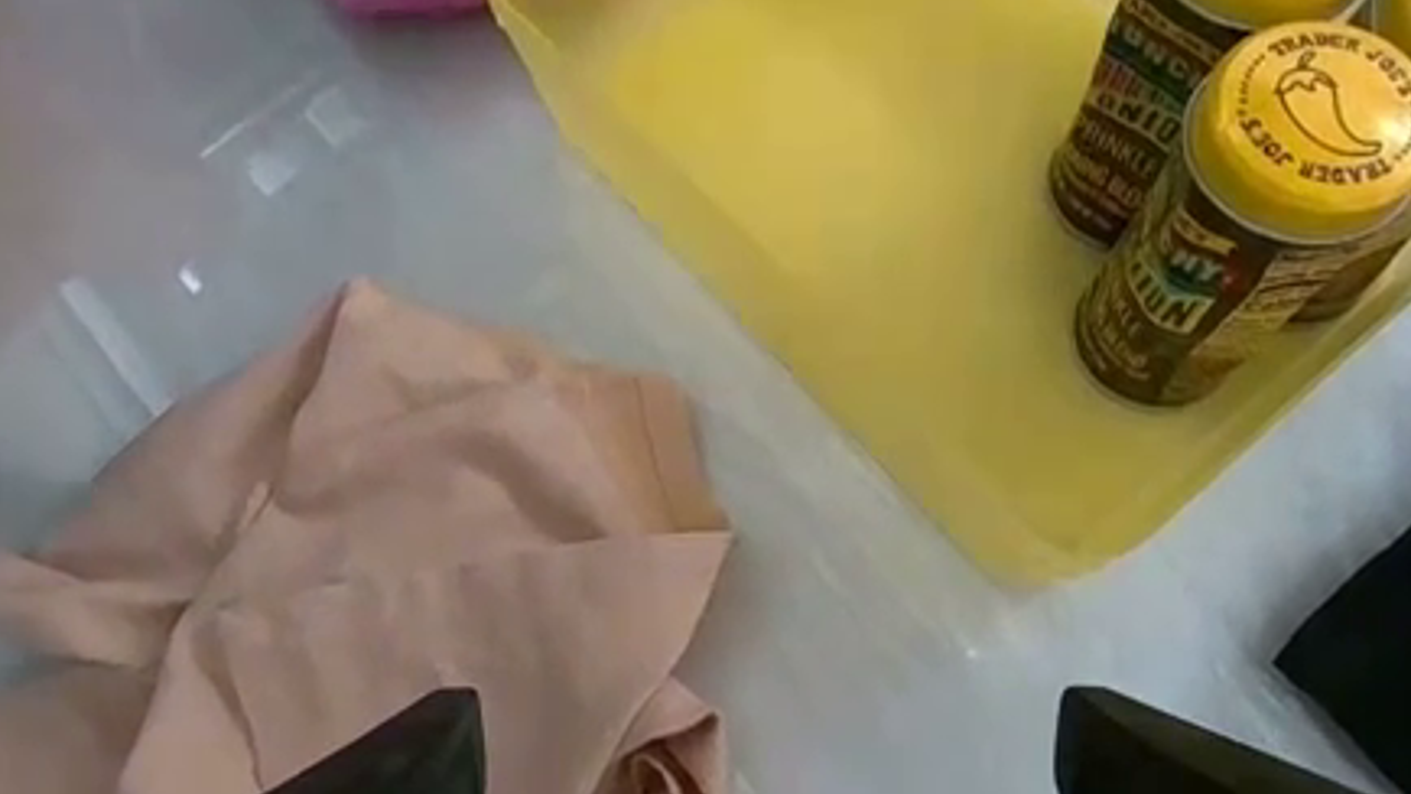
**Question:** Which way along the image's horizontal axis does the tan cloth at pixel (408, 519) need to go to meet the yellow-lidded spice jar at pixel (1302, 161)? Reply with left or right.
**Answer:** right

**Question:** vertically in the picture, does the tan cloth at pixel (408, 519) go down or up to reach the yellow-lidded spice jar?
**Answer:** up

